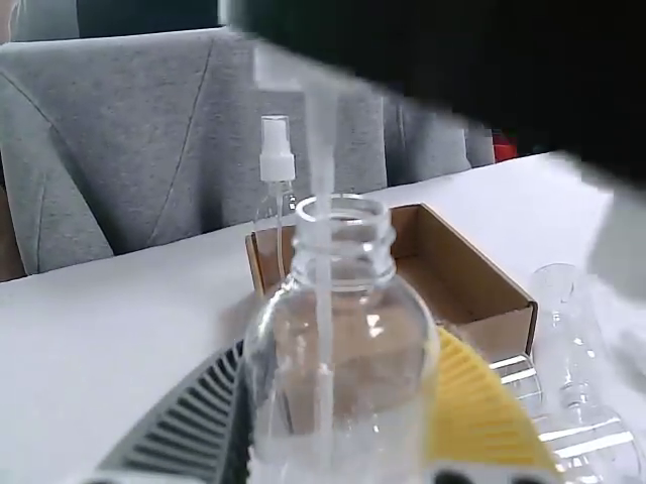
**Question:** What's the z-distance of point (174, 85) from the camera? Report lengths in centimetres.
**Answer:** 44.4 centimetres

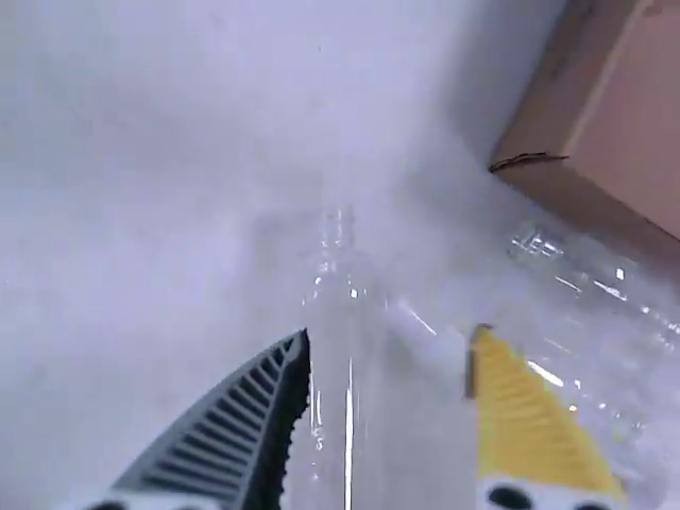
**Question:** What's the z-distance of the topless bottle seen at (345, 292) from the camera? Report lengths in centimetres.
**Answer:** 21.2 centimetres

